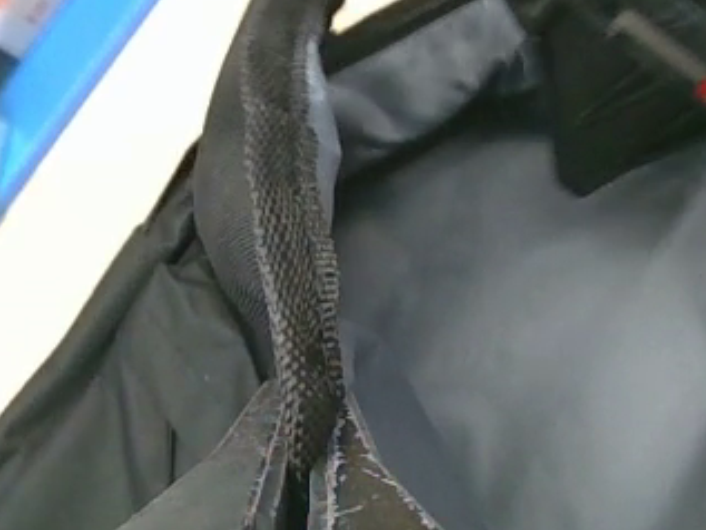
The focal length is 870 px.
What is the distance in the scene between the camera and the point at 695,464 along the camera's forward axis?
311 mm

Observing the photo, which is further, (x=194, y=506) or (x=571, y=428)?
(x=571, y=428)

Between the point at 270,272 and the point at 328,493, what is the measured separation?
0.039 m

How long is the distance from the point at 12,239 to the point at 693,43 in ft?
1.399

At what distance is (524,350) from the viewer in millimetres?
350

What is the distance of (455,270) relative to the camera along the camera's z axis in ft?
1.212

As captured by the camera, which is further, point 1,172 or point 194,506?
point 1,172

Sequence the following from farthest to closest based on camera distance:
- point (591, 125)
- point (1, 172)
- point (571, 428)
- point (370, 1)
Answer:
point (1, 172) → point (370, 1) → point (571, 428) → point (591, 125)

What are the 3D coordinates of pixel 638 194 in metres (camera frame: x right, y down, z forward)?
(0.114, -0.028, 0.345)

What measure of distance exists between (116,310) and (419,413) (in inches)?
6.15

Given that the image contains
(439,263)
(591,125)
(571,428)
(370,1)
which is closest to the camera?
(591,125)

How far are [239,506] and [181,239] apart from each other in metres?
0.312

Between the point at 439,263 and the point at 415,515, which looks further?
the point at 439,263

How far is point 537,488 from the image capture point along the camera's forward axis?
333 mm

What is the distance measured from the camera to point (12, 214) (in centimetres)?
52.9

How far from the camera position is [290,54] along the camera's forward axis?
145 millimetres

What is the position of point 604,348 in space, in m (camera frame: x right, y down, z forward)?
(0.098, 0.033, 0.338)

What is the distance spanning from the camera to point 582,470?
0.329m

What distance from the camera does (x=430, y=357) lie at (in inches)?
14.27

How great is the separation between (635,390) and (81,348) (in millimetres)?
252

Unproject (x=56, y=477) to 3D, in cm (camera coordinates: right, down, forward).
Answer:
(-13.8, 9.9, 40.4)

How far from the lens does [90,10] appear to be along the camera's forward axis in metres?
0.538

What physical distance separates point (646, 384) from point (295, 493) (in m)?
0.261
